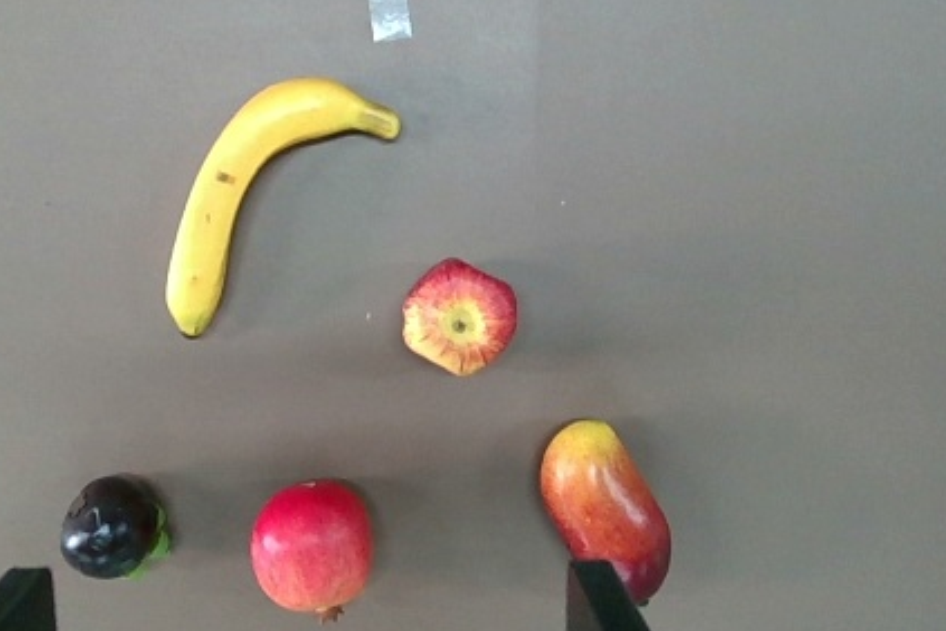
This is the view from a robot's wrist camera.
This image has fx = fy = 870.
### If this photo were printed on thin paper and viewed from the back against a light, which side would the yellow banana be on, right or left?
Right.

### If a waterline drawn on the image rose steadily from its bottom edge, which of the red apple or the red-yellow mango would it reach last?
The red apple.

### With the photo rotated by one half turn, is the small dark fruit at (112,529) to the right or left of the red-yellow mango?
Right.

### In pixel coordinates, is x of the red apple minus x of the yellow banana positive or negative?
Positive.

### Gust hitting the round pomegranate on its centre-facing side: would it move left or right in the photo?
Left.

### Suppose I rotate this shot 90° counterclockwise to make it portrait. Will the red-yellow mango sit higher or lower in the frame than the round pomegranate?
Higher.

